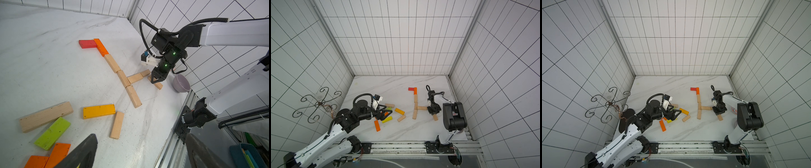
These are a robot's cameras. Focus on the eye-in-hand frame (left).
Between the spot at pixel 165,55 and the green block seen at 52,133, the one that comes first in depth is the green block seen at 52,133.
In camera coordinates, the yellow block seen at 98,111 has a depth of 0.283m.
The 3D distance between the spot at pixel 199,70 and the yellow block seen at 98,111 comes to 0.648m.
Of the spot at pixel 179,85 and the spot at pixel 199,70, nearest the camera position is the spot at pixel 179,85.
